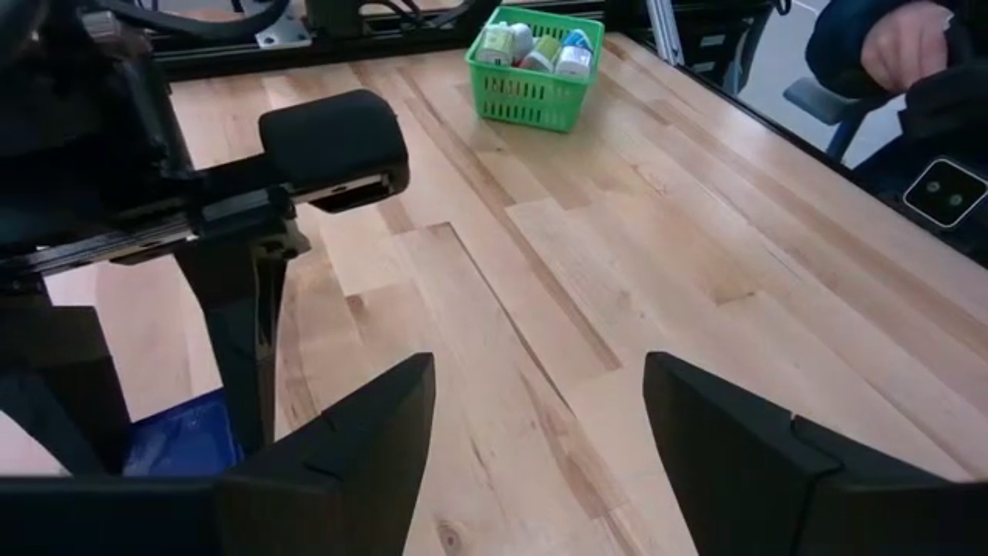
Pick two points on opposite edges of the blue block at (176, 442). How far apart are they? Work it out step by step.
Actual size ≈ 3.2 cm
Edges: (126, 457), (230, 427)
Apparent size = sqrt((230 - 126)^2 + (457 - 427)^2) = 108 px
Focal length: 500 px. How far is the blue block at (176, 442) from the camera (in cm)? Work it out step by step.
Distance from the camera = focal length * actual size / apparent size = 500 * 3.2 / 108 = 14.8 cm
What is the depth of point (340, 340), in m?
0.28
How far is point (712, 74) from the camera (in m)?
0.78
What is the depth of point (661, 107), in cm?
51.8
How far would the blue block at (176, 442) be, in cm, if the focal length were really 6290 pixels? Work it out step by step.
Distance from the camera = focal length * actual size / apparent size = 6290 * 3.2 / 108 = 186.4 cm
